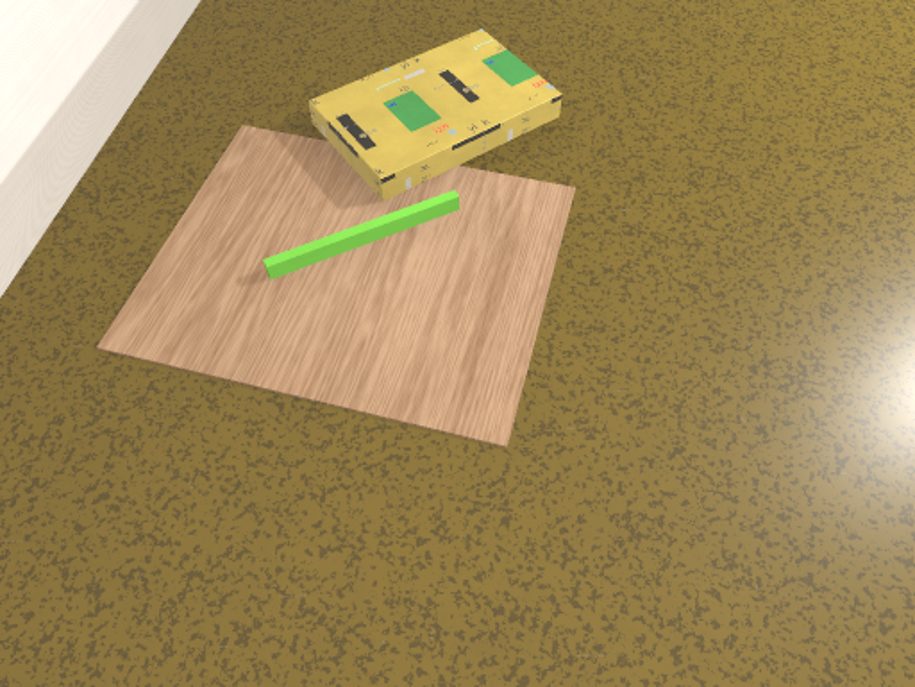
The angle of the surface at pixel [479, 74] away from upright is 90°.
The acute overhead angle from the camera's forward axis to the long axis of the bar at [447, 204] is 62°.
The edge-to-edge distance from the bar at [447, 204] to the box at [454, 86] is 3 cm.
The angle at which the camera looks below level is 55°.
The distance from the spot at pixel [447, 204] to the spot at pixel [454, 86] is 16 cm.
